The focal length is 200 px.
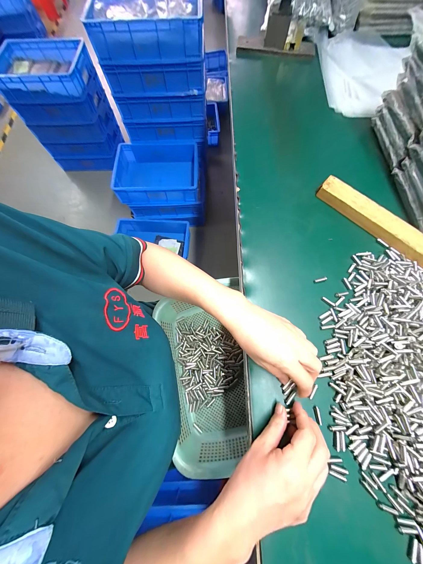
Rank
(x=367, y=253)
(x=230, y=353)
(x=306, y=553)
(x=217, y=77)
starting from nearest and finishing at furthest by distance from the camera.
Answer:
1. (x=306, y=553)
2. (x=367, y=253)
3. (x=230, y=353)
4. (x=217, y=77)

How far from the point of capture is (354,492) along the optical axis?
0.803 ft

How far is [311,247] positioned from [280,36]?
0.577m

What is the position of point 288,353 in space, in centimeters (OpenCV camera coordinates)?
(9.2, 8.5, 24.2)

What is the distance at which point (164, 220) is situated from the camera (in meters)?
1.135

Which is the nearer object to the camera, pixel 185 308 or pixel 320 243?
pixel 320 243

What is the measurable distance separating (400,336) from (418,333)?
21mm

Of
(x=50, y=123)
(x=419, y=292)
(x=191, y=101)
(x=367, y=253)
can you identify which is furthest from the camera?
(x=50, y=123)

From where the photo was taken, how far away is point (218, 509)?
21.0 cm

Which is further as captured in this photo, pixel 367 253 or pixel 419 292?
pixel 367 253

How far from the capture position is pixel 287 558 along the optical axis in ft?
0.741

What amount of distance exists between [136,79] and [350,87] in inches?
32.08

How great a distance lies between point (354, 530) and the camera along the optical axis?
23.3 centimetres

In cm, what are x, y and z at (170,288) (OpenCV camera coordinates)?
(-6.2, 1.0, 30.5)

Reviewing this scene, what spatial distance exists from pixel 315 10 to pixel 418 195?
55.7cm

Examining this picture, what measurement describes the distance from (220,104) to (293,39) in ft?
3.784

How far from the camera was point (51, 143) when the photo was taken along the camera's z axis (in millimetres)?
1195

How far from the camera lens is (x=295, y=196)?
402 mm

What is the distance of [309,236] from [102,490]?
422 millimetres

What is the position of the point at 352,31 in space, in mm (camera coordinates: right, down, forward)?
(373, -663, 538)

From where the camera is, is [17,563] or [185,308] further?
[185,308]

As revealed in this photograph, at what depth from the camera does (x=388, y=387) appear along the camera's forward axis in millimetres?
271

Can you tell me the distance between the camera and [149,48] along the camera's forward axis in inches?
28.99
